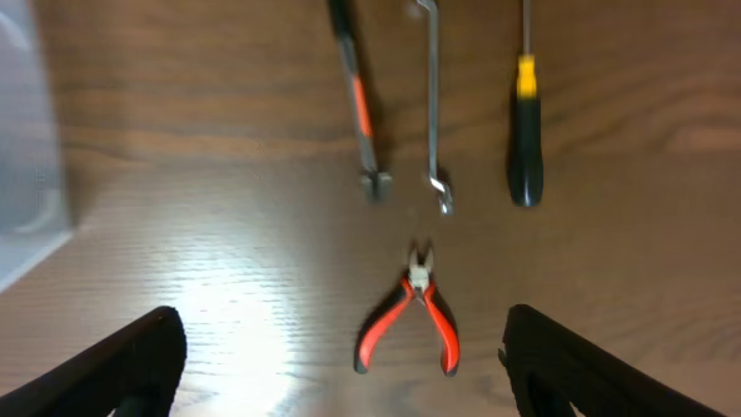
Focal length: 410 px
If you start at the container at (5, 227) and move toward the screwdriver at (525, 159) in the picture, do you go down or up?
up
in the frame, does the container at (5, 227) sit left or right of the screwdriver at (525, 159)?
left
